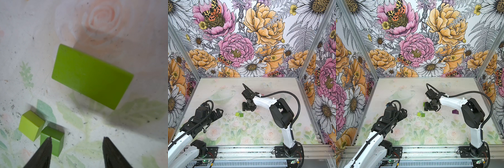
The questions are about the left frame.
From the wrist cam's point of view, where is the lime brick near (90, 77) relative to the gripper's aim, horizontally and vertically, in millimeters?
To line the gripper up with the lime brick near (90, 77), it should move 12 mm right and 62 mm up.
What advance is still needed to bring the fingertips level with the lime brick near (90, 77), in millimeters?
The forward distance from the fingertips along the gripper's pointing direction to the lime brick near (90, 77) is 8 mm.
